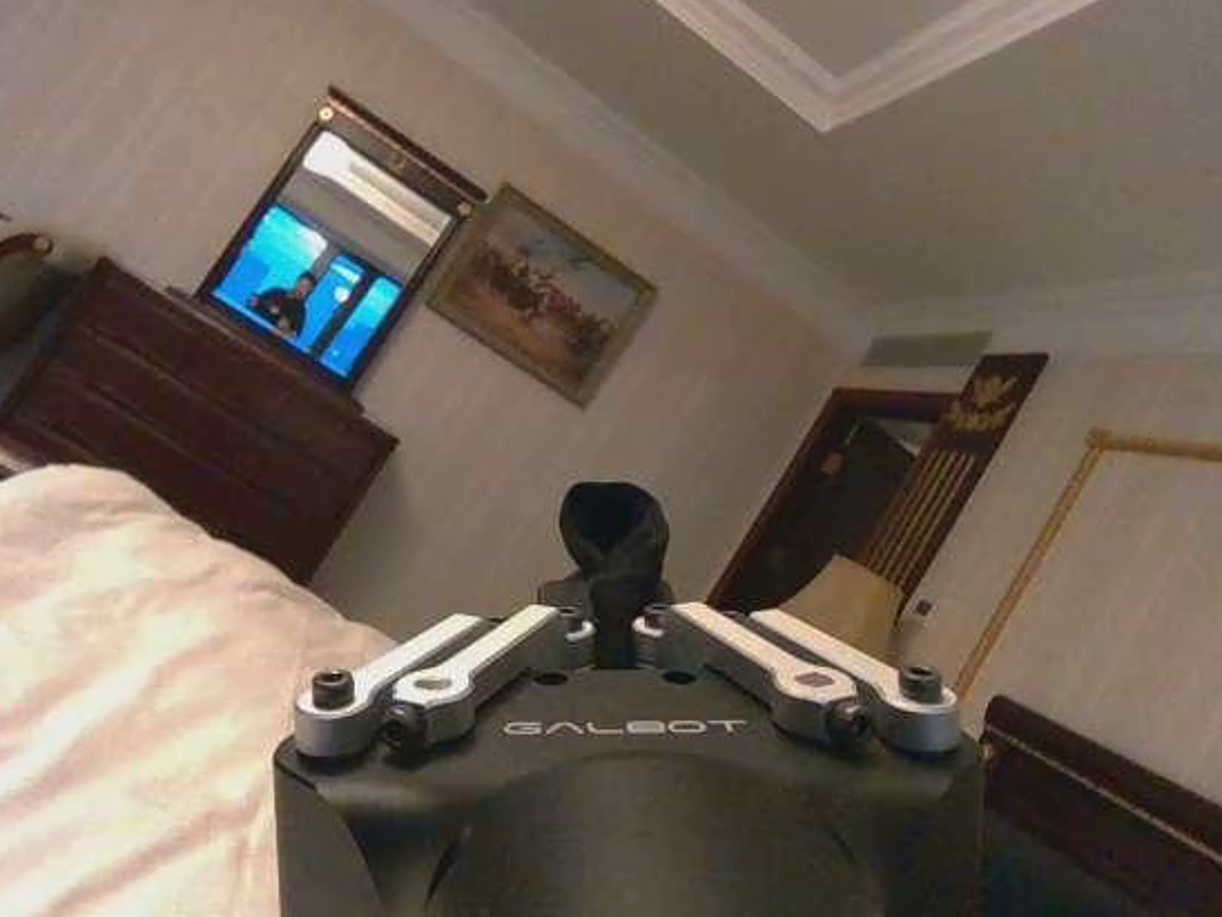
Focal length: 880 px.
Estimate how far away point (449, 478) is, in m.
3.583
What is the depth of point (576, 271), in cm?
367.5
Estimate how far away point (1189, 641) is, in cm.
193.5
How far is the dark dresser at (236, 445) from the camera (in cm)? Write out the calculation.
Actual size ~ 110.2 cm
Edge pixels: (51, 340), (352, 510)
Size in the image = sqrt((352 - 51)**2 + (510 - 340)**2) = 346 px
Depth = focal length * actual size / size in the image = 880 * 110.2 / 346 = 280.3 cm
